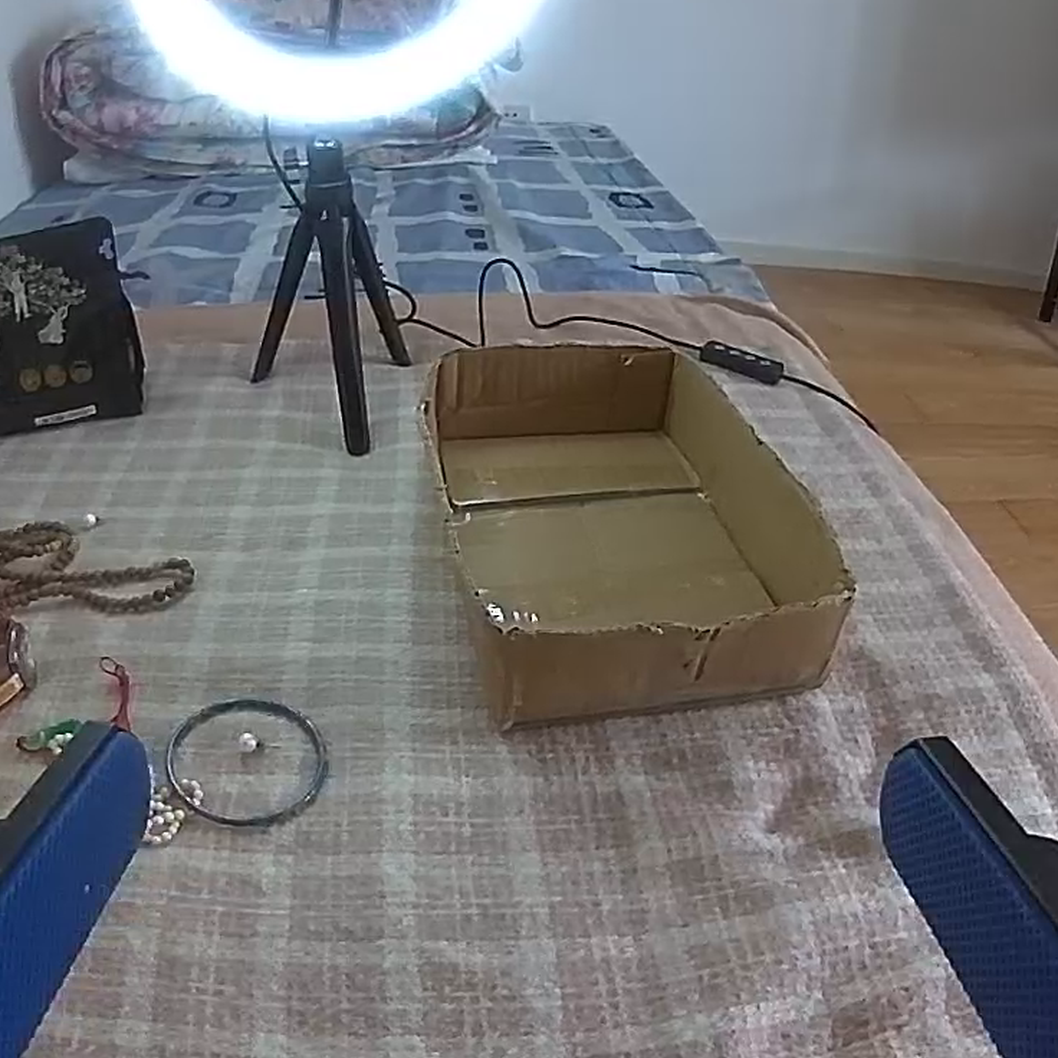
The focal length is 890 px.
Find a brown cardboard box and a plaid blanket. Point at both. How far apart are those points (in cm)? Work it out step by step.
Brown cardboard box: pixel (640, 554), depth ≈ 47.8 cm
Plaid blanket: pixel (559, 1034), depth ≈ 25.7 cm
Gap in the image plane ≈ 15.6 cm
Depth gap = 47.8 − 25.7 = 22.1 cm
Total distance = √(gap in the image plane² + depth gap²) = √(15.6² + 22.1²) = 27.1 cm
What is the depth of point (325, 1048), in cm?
24.8
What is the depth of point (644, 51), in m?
1.706
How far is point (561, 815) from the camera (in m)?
0.339
